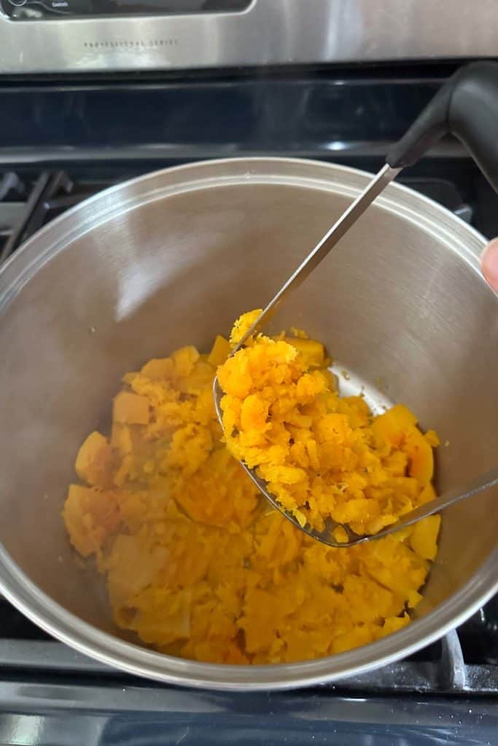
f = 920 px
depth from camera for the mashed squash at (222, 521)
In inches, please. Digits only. 20.5
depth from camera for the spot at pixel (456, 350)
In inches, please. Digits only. 20.2
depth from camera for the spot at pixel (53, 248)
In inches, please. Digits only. 19.6
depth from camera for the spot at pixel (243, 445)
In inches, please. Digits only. 18.5
